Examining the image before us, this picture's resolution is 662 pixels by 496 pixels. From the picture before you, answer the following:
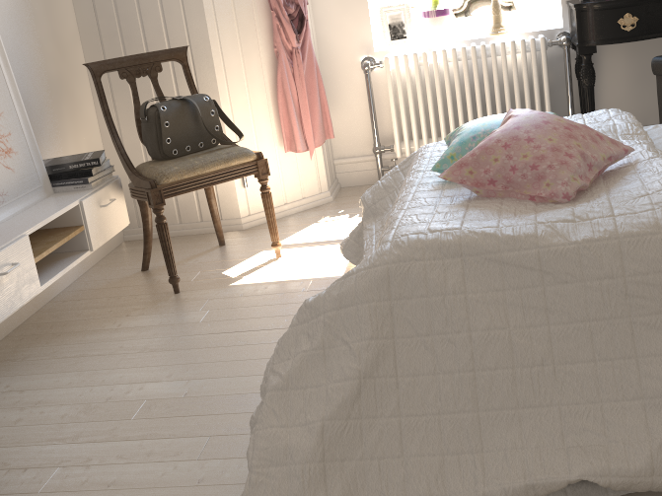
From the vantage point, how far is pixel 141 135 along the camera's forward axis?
143 inches

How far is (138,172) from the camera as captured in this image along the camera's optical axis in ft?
11.2

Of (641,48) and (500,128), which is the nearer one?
(500,128)

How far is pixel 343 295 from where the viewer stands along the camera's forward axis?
190cm

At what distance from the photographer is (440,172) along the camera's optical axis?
2367 millimetres

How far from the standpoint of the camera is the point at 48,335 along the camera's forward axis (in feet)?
10.3

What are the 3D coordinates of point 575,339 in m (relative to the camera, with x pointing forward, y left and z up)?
(1.78, -0.50, -0.19)

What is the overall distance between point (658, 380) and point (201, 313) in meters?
1.80

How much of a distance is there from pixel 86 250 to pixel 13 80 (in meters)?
0.68

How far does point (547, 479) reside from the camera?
1.68 meters

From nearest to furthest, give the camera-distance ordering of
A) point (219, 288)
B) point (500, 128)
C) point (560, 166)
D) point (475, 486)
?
1. point (475, 486)
2. point (560, 166)
3. point (500, 128)
4. point (219, 288)

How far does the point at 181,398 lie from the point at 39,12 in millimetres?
1985

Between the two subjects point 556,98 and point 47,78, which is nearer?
point 47,78

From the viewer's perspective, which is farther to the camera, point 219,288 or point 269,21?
point 269,21

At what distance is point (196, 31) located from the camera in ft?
12.7

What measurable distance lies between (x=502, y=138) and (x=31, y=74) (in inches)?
86.1

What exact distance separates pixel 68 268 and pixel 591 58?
2.50 metres

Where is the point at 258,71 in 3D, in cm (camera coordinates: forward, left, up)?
(405, 34, 83)

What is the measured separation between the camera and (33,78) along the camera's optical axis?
3539mm

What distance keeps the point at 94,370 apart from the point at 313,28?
2.30 meters

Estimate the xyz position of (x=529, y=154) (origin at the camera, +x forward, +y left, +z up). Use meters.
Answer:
(2.08, -0.48, 0.23)

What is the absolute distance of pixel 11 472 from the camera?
2234mm

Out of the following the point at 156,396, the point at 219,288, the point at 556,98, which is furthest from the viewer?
the point at 556,98
